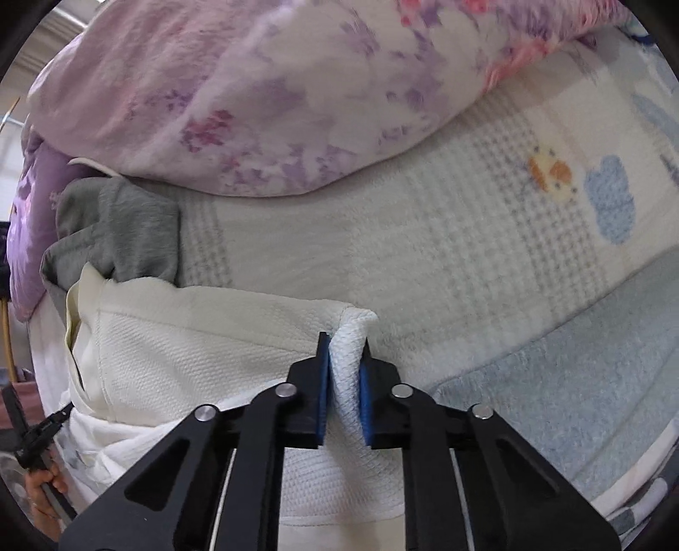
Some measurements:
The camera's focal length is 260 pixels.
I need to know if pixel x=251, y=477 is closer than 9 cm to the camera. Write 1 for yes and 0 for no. 1
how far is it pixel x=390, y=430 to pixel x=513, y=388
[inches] 4.8 in
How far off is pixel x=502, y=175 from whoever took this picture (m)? 0.147 m
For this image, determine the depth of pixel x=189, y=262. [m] 0.189 m
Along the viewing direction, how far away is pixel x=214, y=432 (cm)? 6.1 cm
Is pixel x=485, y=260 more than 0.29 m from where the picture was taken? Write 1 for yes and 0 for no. 0
